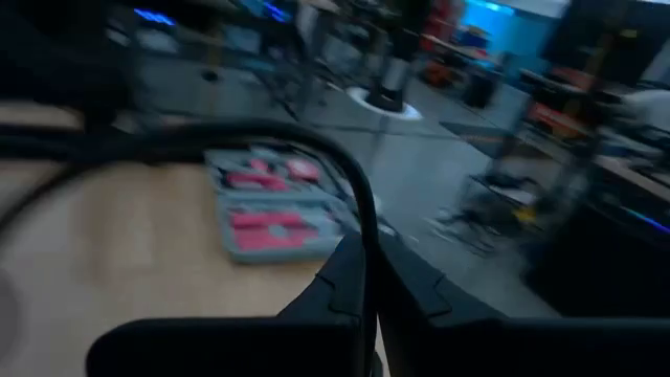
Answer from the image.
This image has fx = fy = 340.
Prompt: Determine whether point (255, 161) or point (623, 197) is closer to the camera.
[A] point (255, 161) [B] point (623, 197)
Response: A

Prompt: What's the length of the vector from point (91, 66) to point (255, 161)?
[A] 269 mm [B] 162 mm
Response: A

Prompt: Please tell me the depth of point (319, 105) as seen from the camera.
[A] 6703 mm [B] 12636 mm [C] 3556 mm
Response: C

Prompt: Please estimate how far point (313, 161) lies from point (319, 105).
[A] 12906 mm [B] 26745 mm [C] 6227 mm [D] 3005 mm
Response: D

Prompt: From where this photo was taken, how far away is point (313, 161)?
[A] 672 mm [B] 308 mm
Response: A

Prompt: Point (238, 300) and point (429, 72): which of them is farther from the lens?
[A] point (429, 72) [B] point (238, 300)
Response: A

Prompt: Estimate the distance between the camera and point (91, 66).
[A] 1015 mm [B] 435 mm [C] 664 mm [D] 1552 mm
Response: B

Prompt: Distance between point (623, 197) and point (429, 72) please
[A] 3646 mm [B] 1747 mm [C] 5268 mm [D] 2524 mm
Response: A

